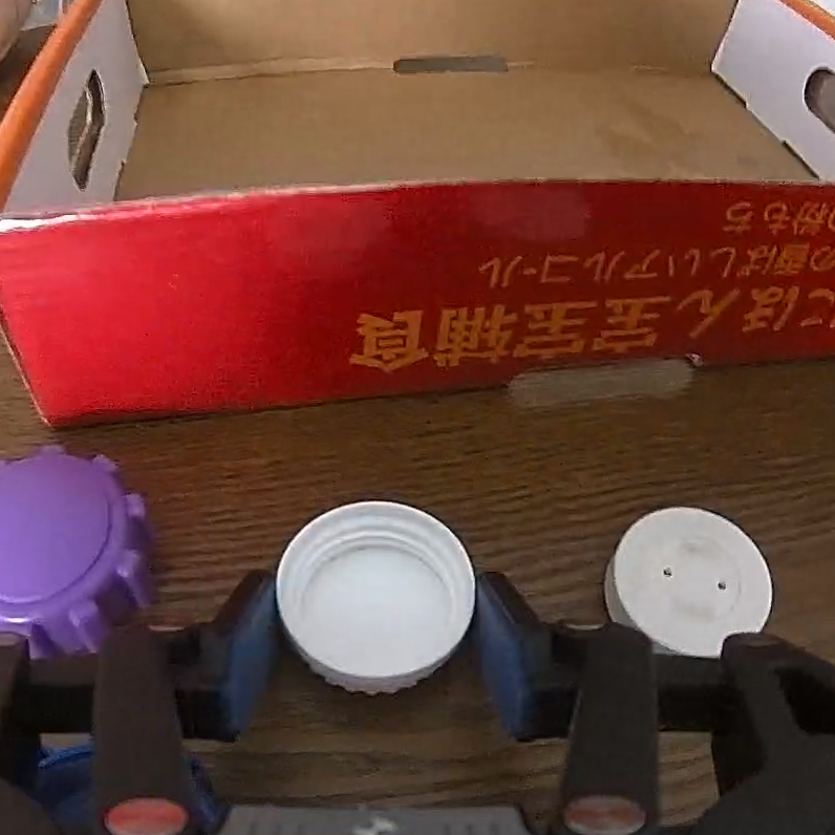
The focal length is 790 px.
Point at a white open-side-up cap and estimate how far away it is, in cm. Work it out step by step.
Position in the image: (376, 606)
Edge pixels: (376, 500), (376, 693)
Apparent span = 693 - 500 = 193 px
Actual span: about 3.9 cm
Depth = focal length * actual span / apparent span = 790 * 3.9 / 193 = 16.0 cm
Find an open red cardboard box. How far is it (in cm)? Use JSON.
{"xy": [486, 297], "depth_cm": 19.1}
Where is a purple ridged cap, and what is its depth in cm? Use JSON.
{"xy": [45, 556], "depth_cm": 16.1}
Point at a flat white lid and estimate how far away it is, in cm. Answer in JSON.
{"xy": [693, 585], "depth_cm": 16.7}
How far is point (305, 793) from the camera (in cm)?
14.5
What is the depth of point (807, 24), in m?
0.306
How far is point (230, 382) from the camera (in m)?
0.201
